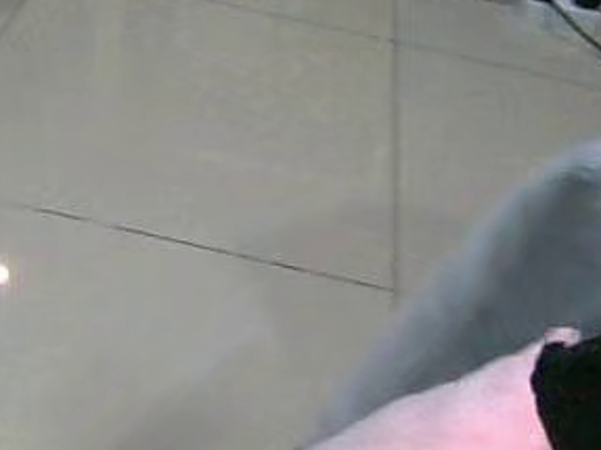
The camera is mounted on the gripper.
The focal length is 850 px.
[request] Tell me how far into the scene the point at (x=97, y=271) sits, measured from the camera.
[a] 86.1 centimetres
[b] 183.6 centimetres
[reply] [a]
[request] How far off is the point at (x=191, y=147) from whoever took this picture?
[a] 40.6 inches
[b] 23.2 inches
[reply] [a]
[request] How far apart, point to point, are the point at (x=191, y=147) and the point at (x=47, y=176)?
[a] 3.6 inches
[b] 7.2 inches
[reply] [b]
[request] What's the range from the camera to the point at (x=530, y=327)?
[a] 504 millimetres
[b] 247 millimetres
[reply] [a]
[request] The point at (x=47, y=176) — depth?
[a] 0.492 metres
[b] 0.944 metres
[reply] [b]
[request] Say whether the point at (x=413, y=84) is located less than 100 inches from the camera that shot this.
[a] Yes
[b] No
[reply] [a]
